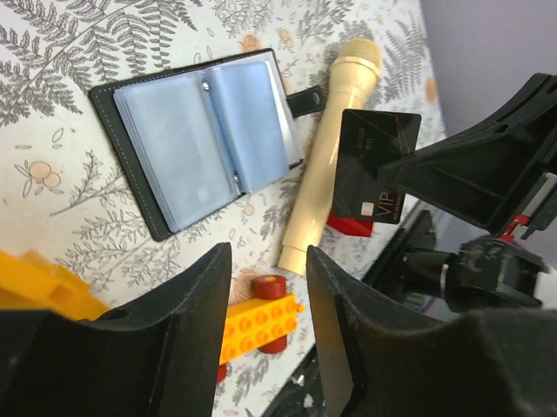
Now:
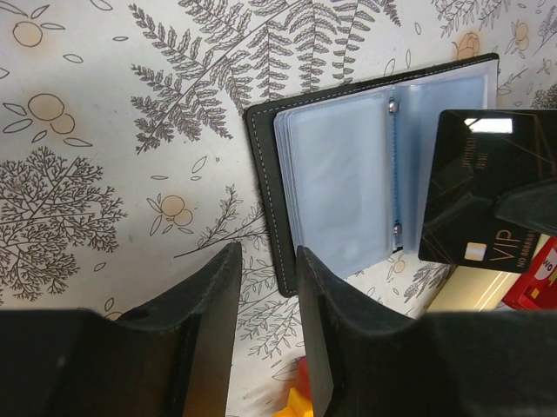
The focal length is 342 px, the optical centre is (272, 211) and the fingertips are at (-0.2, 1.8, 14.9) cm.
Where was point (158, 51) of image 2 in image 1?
[3, 46]
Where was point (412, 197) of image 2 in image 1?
[240, 151]
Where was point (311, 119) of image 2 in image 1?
[141, 92]
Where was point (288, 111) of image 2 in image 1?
[123, 88]
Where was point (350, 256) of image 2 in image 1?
[203, 200]
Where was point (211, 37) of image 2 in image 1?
[48, 37]
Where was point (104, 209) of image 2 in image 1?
out of view
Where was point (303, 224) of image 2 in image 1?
[158, 176]
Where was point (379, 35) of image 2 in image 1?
[182, 36]
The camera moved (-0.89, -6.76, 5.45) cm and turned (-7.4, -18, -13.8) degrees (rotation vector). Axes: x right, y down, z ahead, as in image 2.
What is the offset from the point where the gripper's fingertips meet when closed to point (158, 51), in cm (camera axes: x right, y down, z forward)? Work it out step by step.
Match in image 1: (3, 46)
Lens distortion: small
With the camera's turn undone = (3, 46) rotated by (7.4, 18, 13.8) degrees = (177, -25)
Shift in y = -25 - 51 = -76 px
Pixels from centre = -25 - 211 = -236 px
Depth = (focal length * move down - pixels from centre * move ahead) / shift = (342 * (-6.76) - (-236) * 5.45) / (-76) = (-2311.92 - (-1286.2)) / (-76) = -1025.72 / (-76) = 13.5 cm
Right of the camera = (x - centre x) * depth / focal length = (158 - 272) * 13.5 / 342 = -4.5 cm
Down from the camera = (y - centre y) * depth / focal length = (51 - 211) * 13.5 / 342 = -6.3 cm
From the fingertips = (right, down, depth) - fingertips = (-4.5, -6.3, 13.5) - (-0.2, 1.8, 14.9) = (-4.3, -8.1, -1.4) cm
Would the fingertips close on that exact spot? no
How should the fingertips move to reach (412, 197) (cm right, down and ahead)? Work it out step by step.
Match in image 1: (240, 151)
Lens distortion: small
With the camera's turn undone = (240, 151) rotated by (7.4, 18, 13.8) degrees = (371, 109)
Shift in y = 109 - 197 = -88 px
Pixels from centre = 109 - 211 = -102 px
Depth = (focal length * move down - pixels from centre * move ahead) / shift = (342 * (-6.76) - (-102) * 5.45) / (-88) = (-2311.92 - (-555.9)) / (-88) = -1756.02 / (-88) = 20.0 cm
Right of the camera = (x - centre x) * depth / focal length = (412 - 272) * 20.0 / 342 = 8.2 cm
Down from the camera = (y - centre y) * depth / focal length = (197 - 211) * 20.0 / 342 = -0.8 cm
From the fingertips = (right, down, depth) - fingertips = (8.2, -0.8, 20.0) - (-0.2, 1.8, 14.9) = (8.4, -2.6, 5.1) cm
Would the fingertips close on that exact spot? no
